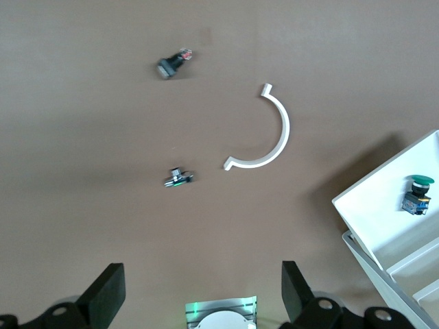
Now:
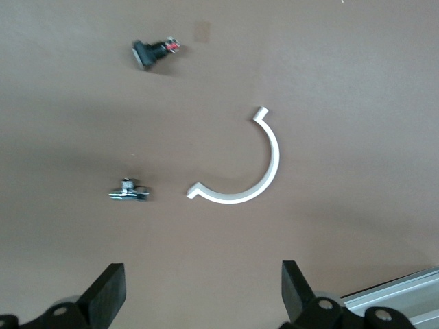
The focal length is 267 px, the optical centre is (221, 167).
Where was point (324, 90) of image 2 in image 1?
[312, 57]
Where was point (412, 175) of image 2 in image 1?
[398, 106]
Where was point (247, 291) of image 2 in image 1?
[288, 233]
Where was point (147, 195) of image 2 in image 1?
[192, 176]
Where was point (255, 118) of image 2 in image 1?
[263, 94]
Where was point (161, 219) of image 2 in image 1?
[208, 193]
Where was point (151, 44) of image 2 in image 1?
[170, 57]
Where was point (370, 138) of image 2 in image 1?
[358, 85]
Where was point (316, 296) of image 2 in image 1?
on the gripper
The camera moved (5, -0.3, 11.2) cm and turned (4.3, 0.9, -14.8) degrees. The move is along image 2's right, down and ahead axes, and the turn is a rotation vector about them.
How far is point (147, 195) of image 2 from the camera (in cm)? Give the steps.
Same point in image 1: (192, 176)
Lens distortion: small
Without the rotation = (192, 176) rotated by (-4.3, -0.9, 14.8) degrees = (184, 188)
Parallax in x = 184 − 147 = 37 px
Pixels from centre = 184 − 221 = -37 px
Depth = (focal length × move right − pixels from centre × move ahead) ÷ parallax = (267 × 5 − (-37) × 11.2) ÷ 37 = (1335 − (-414.4)) ÷ 37 = 1749.4 ÷ 37 = 47.3 cm
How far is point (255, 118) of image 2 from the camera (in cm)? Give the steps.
Same point in image 1: (263, 94)
Lens distortion: small
Without the rotation = (263, 94) rotated by (-4.3, -0.9, 14.8) degrees = (273, 127)
Parallax in x = 273 − 255 = 18 px
Pixels from centre = 273 − 221 = 52 px
Depth = (focal length × move right − pixels from centre × move ahead) ÷ parallax = (267 × 5 − 52 × 11.2) ÷ 18 = (1335 − 582.4) ÷ 18 = 752.6 ÷ 18 = 41.8 cm
